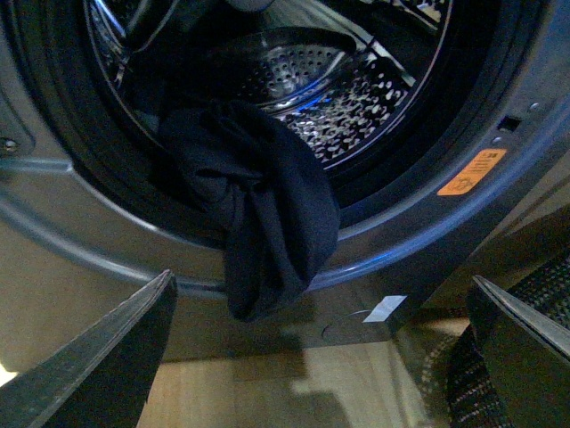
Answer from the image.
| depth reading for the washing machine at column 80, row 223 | 31 cm |
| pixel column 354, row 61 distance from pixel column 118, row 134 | 59 cm |
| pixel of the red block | Not visible |
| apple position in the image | No apple in this image |
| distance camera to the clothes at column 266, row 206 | 33 cm |
